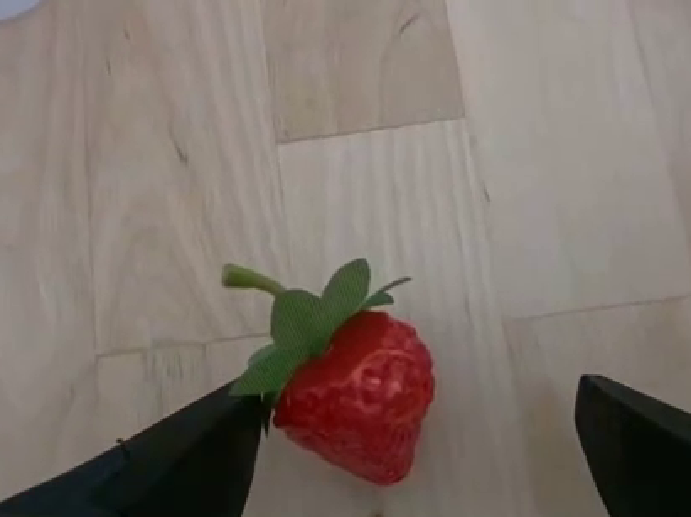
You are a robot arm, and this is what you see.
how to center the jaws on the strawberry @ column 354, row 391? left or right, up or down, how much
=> Left by 0.5 inches, up by 0.3 inches.
